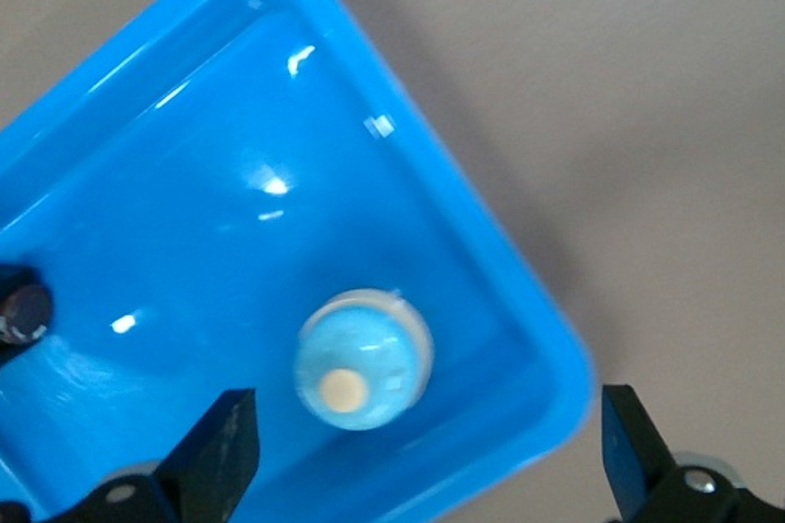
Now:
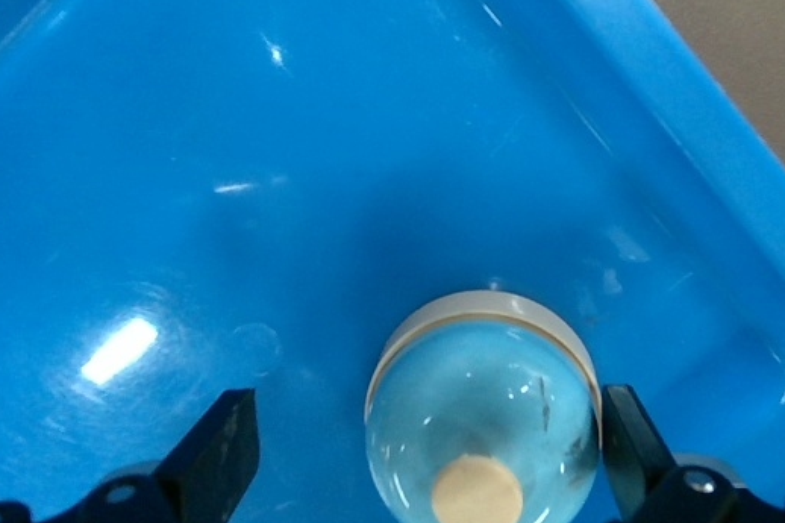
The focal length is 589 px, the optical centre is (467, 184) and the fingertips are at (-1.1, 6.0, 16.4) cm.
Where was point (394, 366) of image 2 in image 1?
[315, 326]
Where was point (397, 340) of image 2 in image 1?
[318, 312]
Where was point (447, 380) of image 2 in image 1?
[337, 334]
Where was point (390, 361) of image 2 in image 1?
[314, 324]
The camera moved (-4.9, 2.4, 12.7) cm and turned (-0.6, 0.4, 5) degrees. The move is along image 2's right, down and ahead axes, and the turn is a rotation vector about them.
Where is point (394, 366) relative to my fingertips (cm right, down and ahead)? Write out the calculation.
In image 1: (315, 326)
Lens distortion: small
Without the rotation = (315, 326) rotated by (0.6, -0.4, -5) degrees = (324, 333)
Disparity in x = 324 - 394 = -70 px
Pixels from centre = 324 - 467 = -143 px
Depth = (focal length * move right - pixels from centre * move ahead) / disparity = (589 * (-4.9) - (-143) * 12.7) / (-70) = (-2886.1 - (-1816.1)) / (-70) = -1070 / (-70) = 15.3 cm
Right of the camera = (x - centre x) * depth / focal length = (394 - 467) * 15.3 / 589 = -1.9 cm
Down from the camera = (y - centre y) * depth / focal length = (366 - 184) * 15.3 / 589 = 4.7 cm
From the fingertips = (right, down, depth) - fingertips = (-1.9, 4.7, 15.3) - (-1.1, 6.0, 16.4) = (-0.8, -1.3, -1.1) cm
If I closed now, would that point be between the fingertips? maybe
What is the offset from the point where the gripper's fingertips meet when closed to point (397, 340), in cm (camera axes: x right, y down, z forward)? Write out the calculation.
In image 1: (318, 312)
Lens distortion: small
Without the rotation = (318, 312) rotated by (0.6, -0.4, -5) degrees = (325, 318)
Disparity in x = 325 - 397 = -72 px
Pixels from centre = 325 - 467 = -142 px
Depth = (focal length * move right - pixels from centre * move ahead) / disparity = (589 * (-4.9) - (-142) * 12.7) / (-72) = (-2886.1 - (-1803.4)) / (-72) = -1082.7 / (-72) = 15.0 cm
Right of the camera = (x - centre x) * depth / focal length = (397 - 467) * 15.0 / 589 = -1.8 cm
Down from the camera = (y - centre y) * depth / focal length = (340 - 184) * 15.0 / 589 = 4.0 cm
From the fingertips = (right, down, depth) - fingertips = (-1.8, 4.0, 15.0) - (-1.1, 6.0, 16.4) = (-0.7, -2.0, -1.4) cm
If I closed now, would that point be between the fingertips? no
